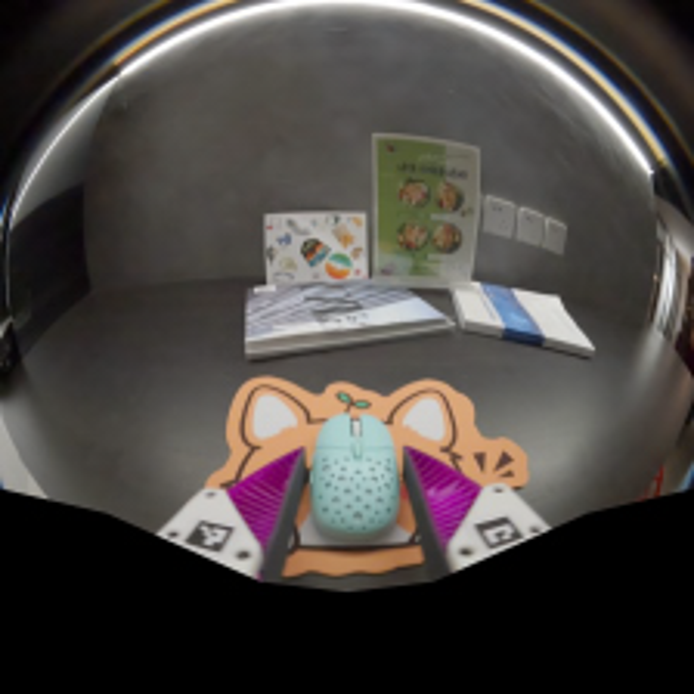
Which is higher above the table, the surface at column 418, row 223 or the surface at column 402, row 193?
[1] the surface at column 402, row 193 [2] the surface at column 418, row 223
[1] the surface at column 402, row 193
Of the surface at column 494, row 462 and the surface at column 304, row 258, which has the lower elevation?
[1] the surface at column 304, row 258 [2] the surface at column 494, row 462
[2] the surface at column 494, row 462
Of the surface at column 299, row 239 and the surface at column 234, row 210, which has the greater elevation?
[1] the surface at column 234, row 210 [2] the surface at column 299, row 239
[1] the surface at column 234, row 210
